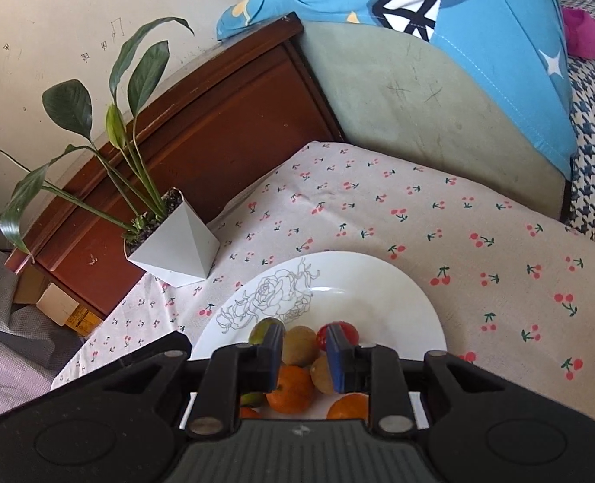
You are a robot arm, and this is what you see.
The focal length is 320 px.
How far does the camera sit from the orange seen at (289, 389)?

I'd say 0.178 m.

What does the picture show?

A black gripper reaches toward a white plate of fruit on a cherry-print cloth, with a potted plant nearby.

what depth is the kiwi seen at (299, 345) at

Roughly 0.199 m from the viewpoint.

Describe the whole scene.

A black two-jaw gripper is over a white plate holding orange, brown, green and red round produce, on a pale cloth printed with red cherries. A leafy plant in a white angular pot stands to the left, in front of a dark reddish-brown wooden panel. Blue fabric and a houndstooth-patterned cloth are visible at the top right.

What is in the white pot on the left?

A green leafy plant

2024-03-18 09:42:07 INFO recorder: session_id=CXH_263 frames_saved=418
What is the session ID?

CXH_263

